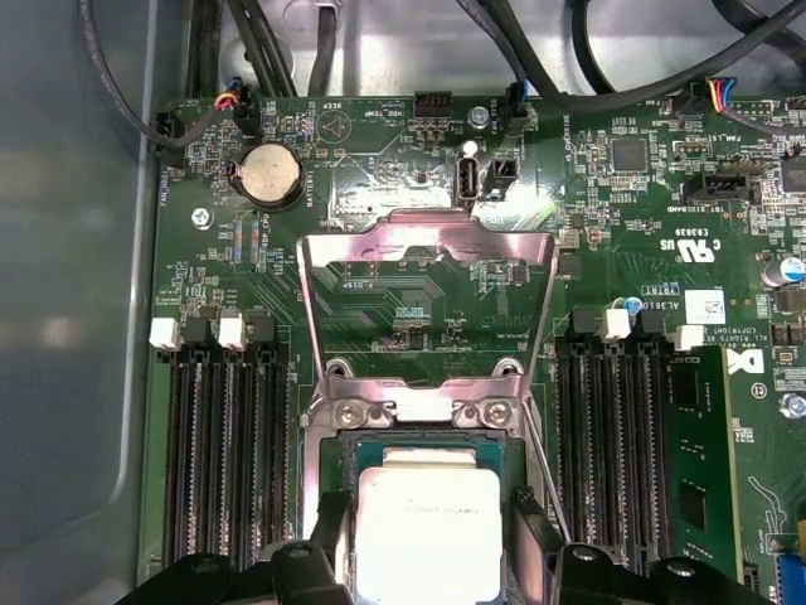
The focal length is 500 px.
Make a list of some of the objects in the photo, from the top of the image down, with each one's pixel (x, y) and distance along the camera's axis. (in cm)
- black cable: [482, 19], 12.7 cm
- black cable: [266, 35], 18.6 cm
- black cable: [256, 56], 18.6 cm
- black cable: [714, 64], 16.3 cm
- black cable: [588, 66], 18.0 cm
- black cable: [319, 77], 19.1 cm
- black cable: [116, 96], 14.0 cm
- black cable: [728, 112], 15.6 cm
- silver screw: [479, 117], 17.3 cm
- black USB port: [466, 185], 15.9 cm
- green motherboard: [650, 206], 16.9 cm
- silver screw: [202, 218], 16.9 cm
- metal CPU socket bracket: [341, 401], 15.7 cm
- silver screw: [792, 405], 16.1 cm
- silver screw: [498, 414], 15.6 cm
- silver screw: [349, 414], 15.7 cm
- black memory slot: [178, 479], 15.7 cm
- silver screw: [586, 553], 10.4 cm
- silver screw: [680, 569], 9.6 cm

